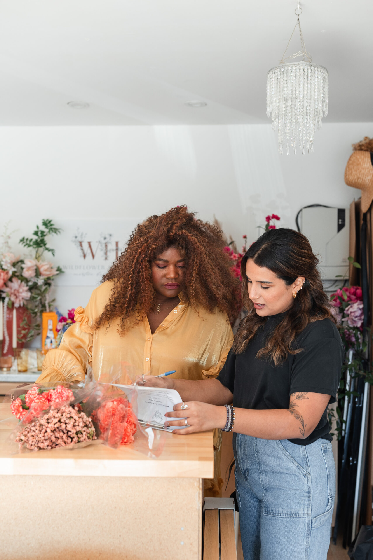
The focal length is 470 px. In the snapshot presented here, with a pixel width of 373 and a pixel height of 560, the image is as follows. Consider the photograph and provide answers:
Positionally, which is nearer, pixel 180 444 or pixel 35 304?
pixel 180 444

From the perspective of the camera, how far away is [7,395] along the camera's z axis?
57.7 inches

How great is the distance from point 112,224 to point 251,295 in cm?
216

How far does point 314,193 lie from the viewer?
133 inches

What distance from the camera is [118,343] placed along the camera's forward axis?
74.8 inches

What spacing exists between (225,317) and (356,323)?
1.27m

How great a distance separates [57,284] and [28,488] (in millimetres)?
2470

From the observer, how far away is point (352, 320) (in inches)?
115

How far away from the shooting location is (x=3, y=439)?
1172mm

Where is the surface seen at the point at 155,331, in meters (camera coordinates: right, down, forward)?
(-0.12, 0.21, 1.90)

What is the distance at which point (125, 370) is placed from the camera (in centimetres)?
132

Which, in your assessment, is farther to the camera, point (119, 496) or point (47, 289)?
point (47, 289)

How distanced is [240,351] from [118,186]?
221 cm

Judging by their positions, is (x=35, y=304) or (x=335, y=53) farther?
(x=35, y=304)

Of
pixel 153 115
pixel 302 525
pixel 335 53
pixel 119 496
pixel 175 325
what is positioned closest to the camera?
pixel 119 496

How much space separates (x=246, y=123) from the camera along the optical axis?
3.40 meters

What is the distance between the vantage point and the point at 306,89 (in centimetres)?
203

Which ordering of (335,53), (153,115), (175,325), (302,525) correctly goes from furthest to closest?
1. (153,115)
2. (335,53)
3. (175,325)
4. (302,525)

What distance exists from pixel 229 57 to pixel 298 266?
1.44m

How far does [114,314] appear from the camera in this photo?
1919mm

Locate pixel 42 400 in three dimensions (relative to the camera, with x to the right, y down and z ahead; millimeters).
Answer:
(-360, 303, 1175)

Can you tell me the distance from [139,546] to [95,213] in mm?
2667

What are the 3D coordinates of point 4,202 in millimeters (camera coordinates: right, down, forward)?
(-1369, -580, 3525)
